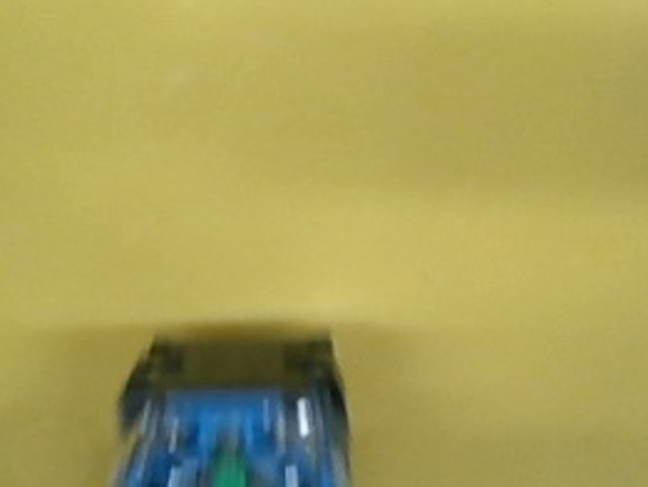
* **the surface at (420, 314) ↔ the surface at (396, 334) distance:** 0.006 metres.
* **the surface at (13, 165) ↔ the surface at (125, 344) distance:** 0.039 metres.
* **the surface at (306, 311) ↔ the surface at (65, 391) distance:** 0.048 metres.
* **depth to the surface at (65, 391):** 0.182 metres.
